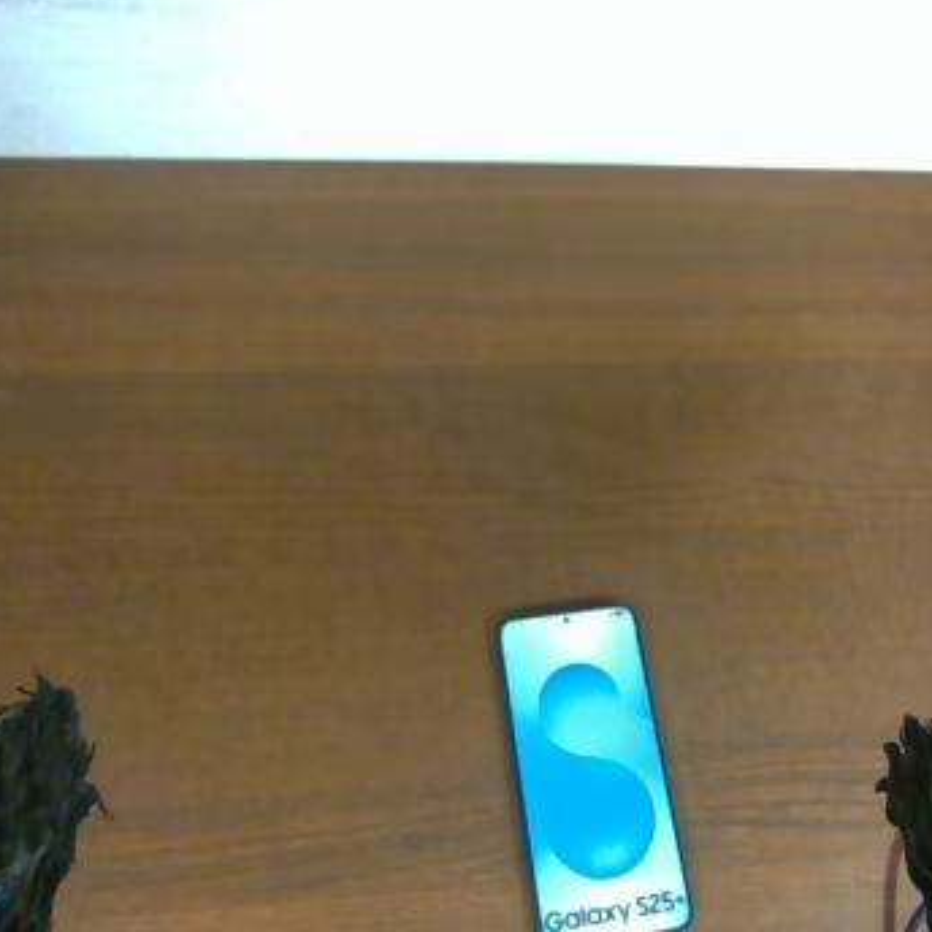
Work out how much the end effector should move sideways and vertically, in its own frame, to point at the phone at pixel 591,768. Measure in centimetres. right 4 centimetres / down 27 centimetres
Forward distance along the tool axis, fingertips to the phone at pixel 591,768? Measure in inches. about 10 inches
